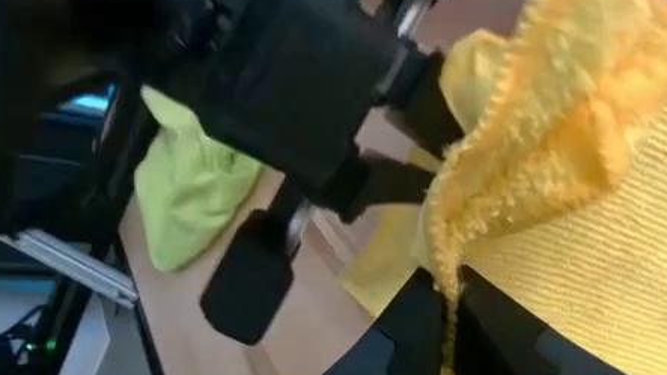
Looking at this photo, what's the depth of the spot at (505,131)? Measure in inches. 4.2 inches
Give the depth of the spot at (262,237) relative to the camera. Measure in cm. 17.3 centimeters
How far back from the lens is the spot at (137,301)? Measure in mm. 521 millimeters
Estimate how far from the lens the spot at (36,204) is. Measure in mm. 554 millimeters
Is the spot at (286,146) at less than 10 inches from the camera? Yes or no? yes
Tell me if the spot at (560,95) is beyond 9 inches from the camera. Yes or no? no
